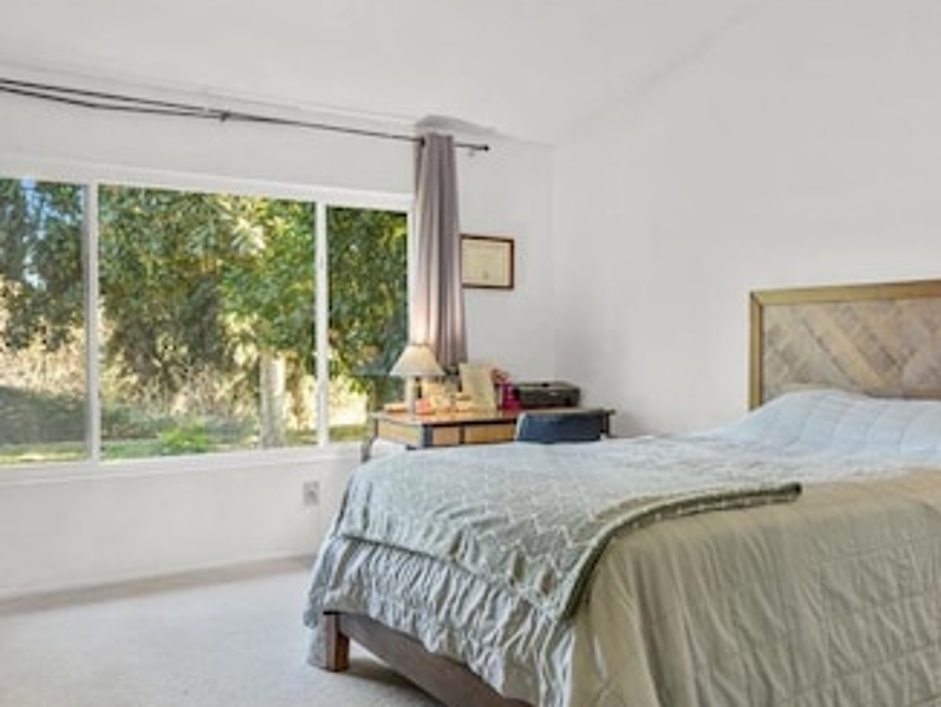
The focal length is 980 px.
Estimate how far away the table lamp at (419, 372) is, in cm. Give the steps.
Edge pixels: (436, 357), (404, 404)
Actual size ≈ 30.2 cm
Size in pixels = √((436 − 404)² + (404 − 357)²) = 57 px
Depth = focal length × actual size / size in pixels = 980 × 30.2 / 57 = 519.2 cm
